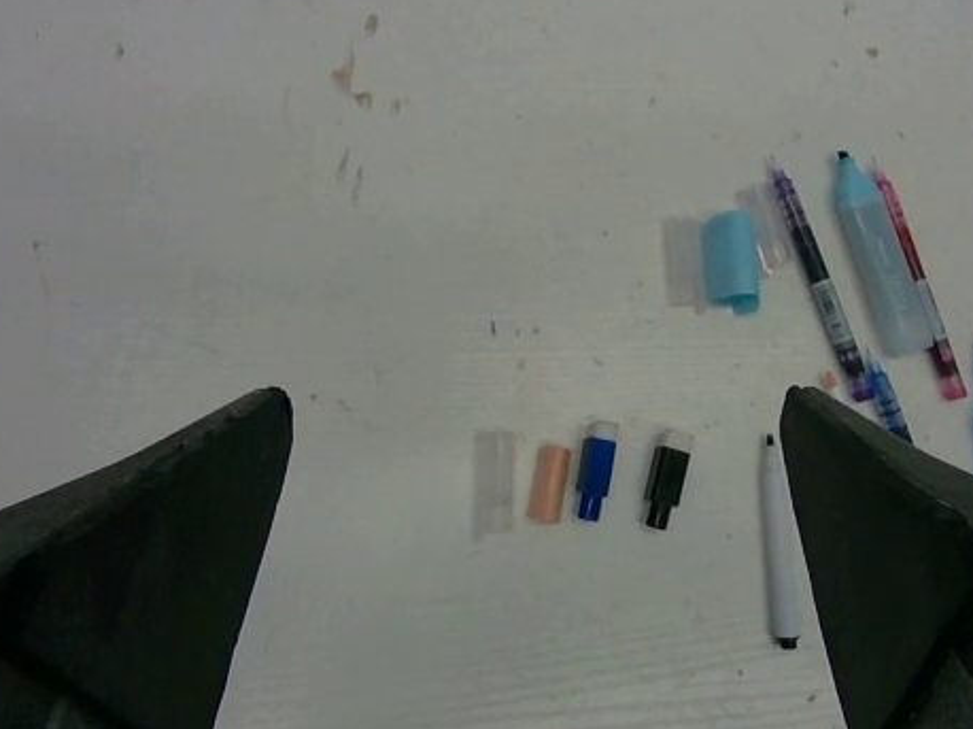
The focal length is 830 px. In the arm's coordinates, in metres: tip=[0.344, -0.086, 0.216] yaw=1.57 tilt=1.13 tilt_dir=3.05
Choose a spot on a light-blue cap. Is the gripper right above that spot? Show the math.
Light-blue cap: pixel (731, 262)
Where the gripper would land: (477, 461)
Error right in the image ≈ 0.106 m
Error up in the image ≈ 0.086 m
Image right, in the arm's axes = (cos(yaw), sin(yaw)) = (cos(1.57), sin(1.57)) = (0.001, 1.000)
Image up, in the arm's axes = (-sin(yaw), cos(yaw)) = (-1.000, 0.001)
Move = error right × image right + error up × image up = 0.106 × (0.001, 1.000) + 0.086 × (-1.000, 0.001) = (-0.086, 0.106) m
Goal = tip + move = (0.344, -0.086) + (-0.086, 0.106) = (0.258, 0.020) m
Length of the move = √((-0.086)² + 0.106²) = 0.136 m
Lined up (within 0.02 m)? 0.136 ≥ 0.02, so no
